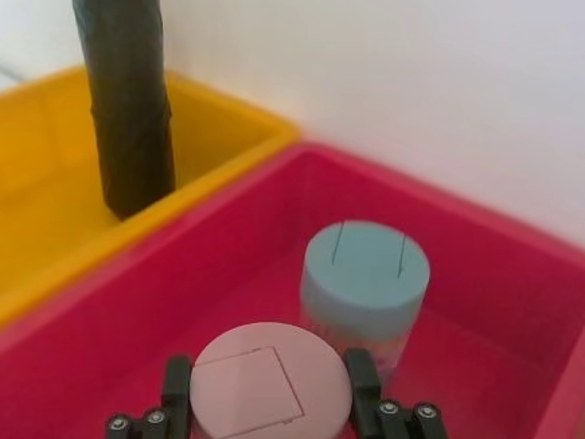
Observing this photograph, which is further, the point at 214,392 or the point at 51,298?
the point at 51,298

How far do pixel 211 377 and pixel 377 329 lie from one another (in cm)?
7.0

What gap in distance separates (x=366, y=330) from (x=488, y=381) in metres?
0.10

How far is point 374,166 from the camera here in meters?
0.30

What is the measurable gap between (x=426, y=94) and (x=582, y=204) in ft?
0.29

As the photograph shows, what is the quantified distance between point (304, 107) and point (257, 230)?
86 millimetres

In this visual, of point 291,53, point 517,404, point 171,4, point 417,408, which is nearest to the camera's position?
point 417,408

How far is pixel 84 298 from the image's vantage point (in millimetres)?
201

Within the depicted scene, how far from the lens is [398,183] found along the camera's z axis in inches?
11.10

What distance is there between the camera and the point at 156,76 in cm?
29.1

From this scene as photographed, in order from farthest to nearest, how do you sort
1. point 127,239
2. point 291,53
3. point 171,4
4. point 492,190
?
point 171,4
point 291,53
point 492,190
point 127,239

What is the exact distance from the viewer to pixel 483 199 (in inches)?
11.10

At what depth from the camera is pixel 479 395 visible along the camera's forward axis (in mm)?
255

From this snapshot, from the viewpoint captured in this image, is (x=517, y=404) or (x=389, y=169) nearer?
(x=517, y=404)

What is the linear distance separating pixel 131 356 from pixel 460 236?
17.0 cm

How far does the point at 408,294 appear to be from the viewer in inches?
7.82

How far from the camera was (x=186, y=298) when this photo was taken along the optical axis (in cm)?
25.9

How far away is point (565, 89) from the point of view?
0.784 ft

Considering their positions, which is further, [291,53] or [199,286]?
[291,53]

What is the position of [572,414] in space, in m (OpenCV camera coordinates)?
(0.092, 0.064, 0.176)

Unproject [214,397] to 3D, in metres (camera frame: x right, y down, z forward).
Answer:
(-0.024, 0.054, 0.155)

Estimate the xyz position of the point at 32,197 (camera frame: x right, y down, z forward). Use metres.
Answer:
(-0.179, -0.016, 0.353)

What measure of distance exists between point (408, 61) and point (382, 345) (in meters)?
0.15
